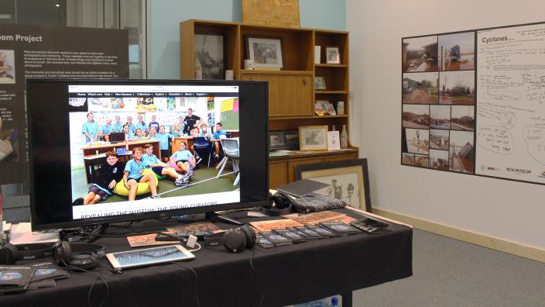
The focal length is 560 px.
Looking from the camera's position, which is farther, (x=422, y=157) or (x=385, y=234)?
(x=422, y=157)

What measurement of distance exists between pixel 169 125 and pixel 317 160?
3.47 meters

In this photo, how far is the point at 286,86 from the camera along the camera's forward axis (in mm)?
5371

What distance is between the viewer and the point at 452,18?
500cm

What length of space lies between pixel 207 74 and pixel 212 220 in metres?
2.98

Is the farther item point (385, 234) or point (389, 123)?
point (389, 123)

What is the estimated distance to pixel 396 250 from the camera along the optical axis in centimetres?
224

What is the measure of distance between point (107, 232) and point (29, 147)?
1.44ft

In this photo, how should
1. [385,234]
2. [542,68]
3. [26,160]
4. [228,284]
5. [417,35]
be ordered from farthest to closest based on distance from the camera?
[417,35], [542,68], [26,160], [385,234], [228,284]

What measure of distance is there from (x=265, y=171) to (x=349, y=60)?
3.96m

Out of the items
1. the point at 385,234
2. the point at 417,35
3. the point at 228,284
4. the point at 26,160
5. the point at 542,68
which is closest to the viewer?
the point at 228,284

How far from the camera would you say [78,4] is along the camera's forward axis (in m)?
4.70

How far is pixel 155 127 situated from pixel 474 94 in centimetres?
352

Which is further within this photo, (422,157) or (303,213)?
(422,157)

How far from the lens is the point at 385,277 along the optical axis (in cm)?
222

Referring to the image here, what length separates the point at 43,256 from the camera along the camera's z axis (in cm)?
184

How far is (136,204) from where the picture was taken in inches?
83.0

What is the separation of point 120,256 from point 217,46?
3.60m

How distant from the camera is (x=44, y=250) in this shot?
1.84 m

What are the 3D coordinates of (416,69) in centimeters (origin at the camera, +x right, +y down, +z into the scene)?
(138, -80, 534)

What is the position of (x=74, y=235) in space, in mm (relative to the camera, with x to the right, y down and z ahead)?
(-743, 307, 2096)

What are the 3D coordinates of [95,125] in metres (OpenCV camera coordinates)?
(-0.63, -0.10, 1.99)

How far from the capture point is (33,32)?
2863 mm
